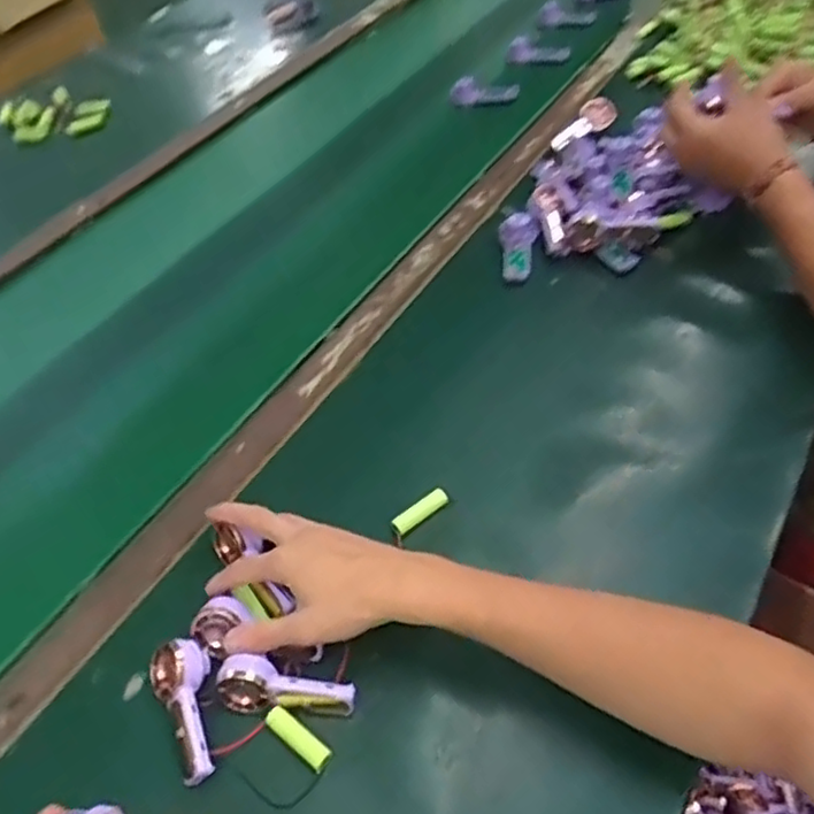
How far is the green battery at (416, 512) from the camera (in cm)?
60.5
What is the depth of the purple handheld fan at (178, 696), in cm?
49.8
